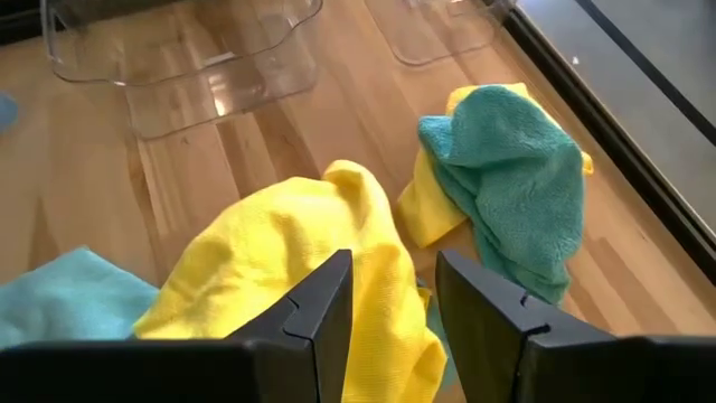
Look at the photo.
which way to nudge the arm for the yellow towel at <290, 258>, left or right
The side of the gripper that the yellow towel at <290, 258> is on is the left.

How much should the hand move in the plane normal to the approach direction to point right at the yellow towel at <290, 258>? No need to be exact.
To center the yellow towel at <290, 258> on the tool axis, the gripper moves 7cm left and 9cm down.

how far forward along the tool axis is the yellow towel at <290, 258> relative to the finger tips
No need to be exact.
Depth-wise, along the approach, the yellow towel at <290, 258> lies in front of the fingers by 16cm.

